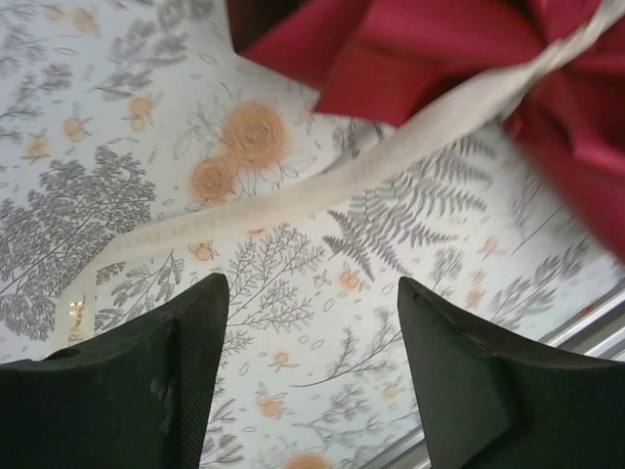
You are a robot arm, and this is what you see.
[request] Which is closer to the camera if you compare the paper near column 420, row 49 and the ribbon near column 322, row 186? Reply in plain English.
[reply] The paper sits closer.
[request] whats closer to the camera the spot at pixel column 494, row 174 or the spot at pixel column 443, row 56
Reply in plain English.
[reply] The spot at pixel column 443, row 56, by the look of it.
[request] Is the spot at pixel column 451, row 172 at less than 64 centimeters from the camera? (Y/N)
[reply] Y
